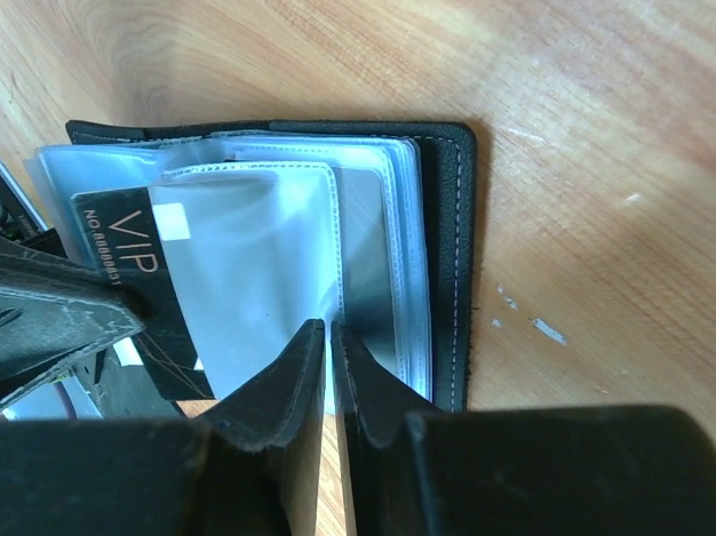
Does the stitched black cover located at 443,137 appear on the right-hand side relative to the gripper?
Answer: Yep
What depth would a depth sensor at the camera report for the stitched black cover located at 443,137 in centimeters?
Answer: I'd estimate 11.4 centimeters.
